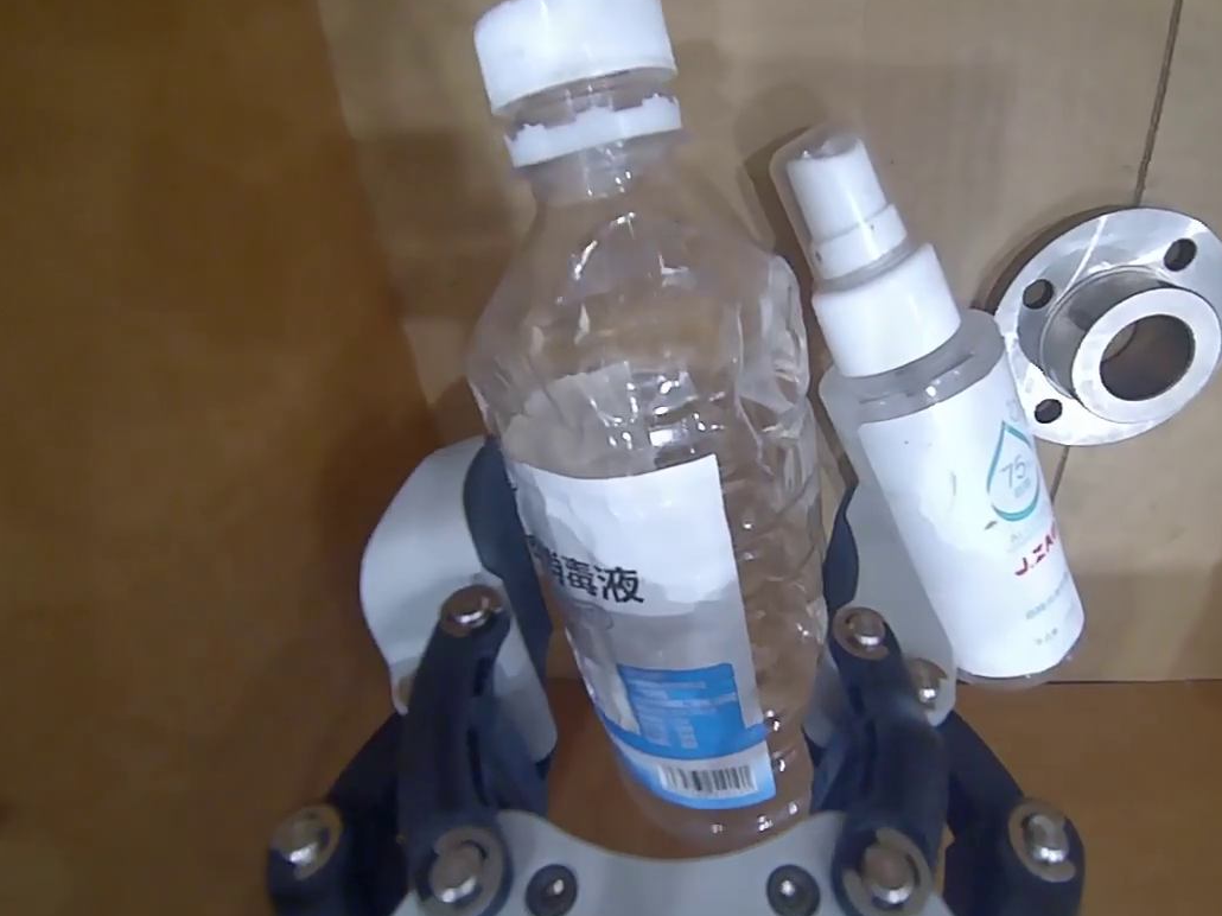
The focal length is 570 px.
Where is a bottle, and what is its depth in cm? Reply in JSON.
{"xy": [918, 388], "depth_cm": 11.3}
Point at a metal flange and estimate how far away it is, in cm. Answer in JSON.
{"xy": [1119, 323], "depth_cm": 11.9}
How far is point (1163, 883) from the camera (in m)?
0.127
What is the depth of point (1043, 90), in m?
0.107
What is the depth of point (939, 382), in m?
0.111
